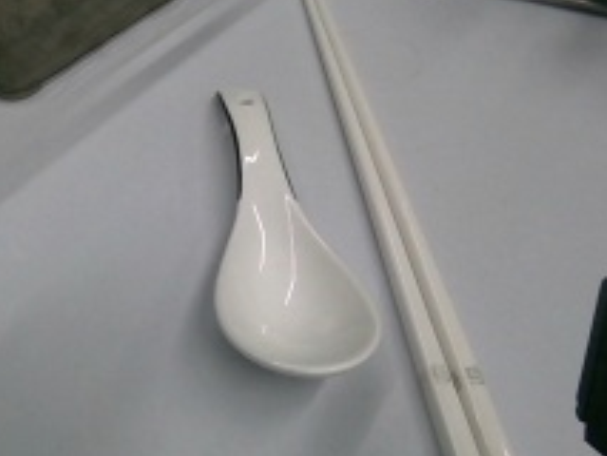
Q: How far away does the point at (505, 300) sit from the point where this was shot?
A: Approx. 7.9 in.
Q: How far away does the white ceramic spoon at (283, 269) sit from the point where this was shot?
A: Approx. 7.5 in.
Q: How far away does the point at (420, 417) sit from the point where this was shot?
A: Approx. 6.6 in.
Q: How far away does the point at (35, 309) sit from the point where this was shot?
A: Approx. 6.5 in.
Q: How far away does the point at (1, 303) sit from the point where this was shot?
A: Approx. 6.5 in.
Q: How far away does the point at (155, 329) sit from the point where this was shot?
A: Approx. 6.6 in.
